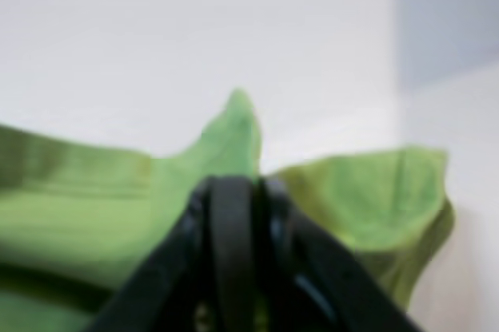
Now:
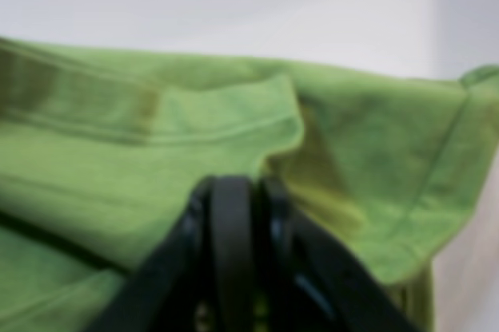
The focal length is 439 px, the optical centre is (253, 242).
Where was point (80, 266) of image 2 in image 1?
out of view
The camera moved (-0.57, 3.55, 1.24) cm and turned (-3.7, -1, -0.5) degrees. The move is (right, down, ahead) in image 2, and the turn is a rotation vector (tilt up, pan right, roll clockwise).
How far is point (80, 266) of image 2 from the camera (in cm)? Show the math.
Same point in image 1: out of view, so can't triangulate
Depth by eye: about 13.3 cm
